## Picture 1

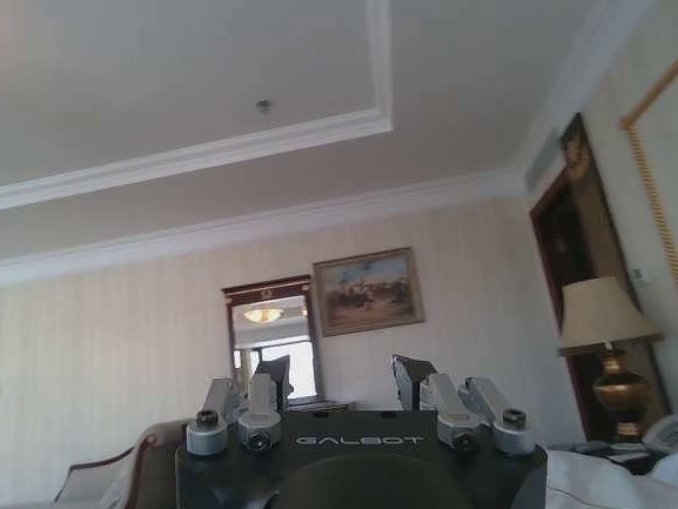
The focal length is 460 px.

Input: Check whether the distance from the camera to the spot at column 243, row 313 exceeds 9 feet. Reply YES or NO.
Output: YES.
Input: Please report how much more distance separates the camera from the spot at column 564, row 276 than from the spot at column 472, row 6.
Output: Approximately 4.3 feet.
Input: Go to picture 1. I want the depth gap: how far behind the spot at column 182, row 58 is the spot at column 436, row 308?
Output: Approximately 4.4 feet.
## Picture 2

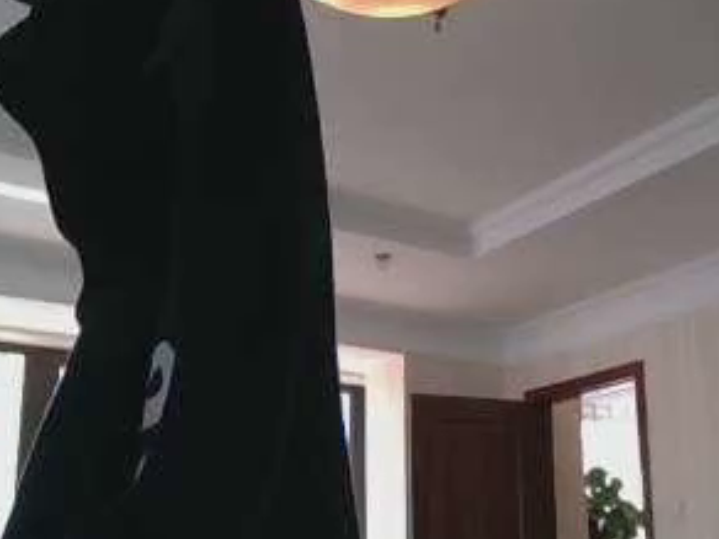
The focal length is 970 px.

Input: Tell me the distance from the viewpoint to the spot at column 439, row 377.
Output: Approximately 16.5 feet.
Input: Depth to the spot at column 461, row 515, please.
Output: Approximately 15.8 feet.
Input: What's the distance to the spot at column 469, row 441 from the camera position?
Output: Approximately 16.2 feet.
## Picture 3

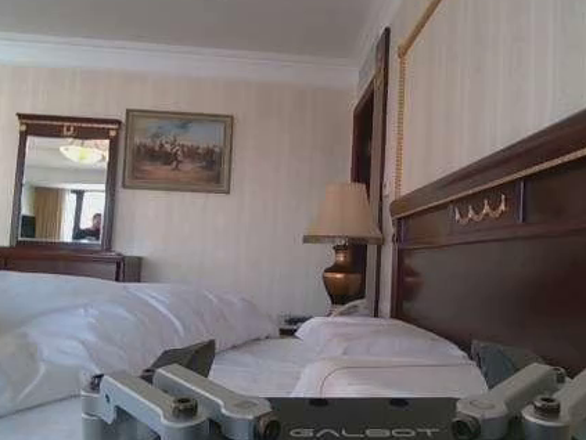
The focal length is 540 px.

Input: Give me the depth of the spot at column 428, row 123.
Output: Approximately 7.1 feet.
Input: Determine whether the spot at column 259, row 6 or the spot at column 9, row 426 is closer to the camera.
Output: The spot at column 9, row 426.
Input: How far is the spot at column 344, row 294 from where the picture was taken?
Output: Approximately 9.1 feet.
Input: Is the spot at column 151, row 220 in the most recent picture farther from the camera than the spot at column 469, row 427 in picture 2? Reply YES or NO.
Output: NO.
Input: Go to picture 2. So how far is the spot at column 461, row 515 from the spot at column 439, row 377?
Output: Approximately 2.4 feet.
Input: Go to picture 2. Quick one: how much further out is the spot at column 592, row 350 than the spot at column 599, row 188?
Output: Approximately 4.1 feet.
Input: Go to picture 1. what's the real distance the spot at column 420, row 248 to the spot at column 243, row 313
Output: Approximately 4.9 feet.
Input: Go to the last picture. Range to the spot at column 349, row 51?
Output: Approximately 13.3 feet.
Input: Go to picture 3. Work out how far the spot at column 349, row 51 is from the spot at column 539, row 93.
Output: Approximately 9.7 feet.
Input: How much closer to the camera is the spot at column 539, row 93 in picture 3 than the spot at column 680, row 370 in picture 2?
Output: 9.9 feet.
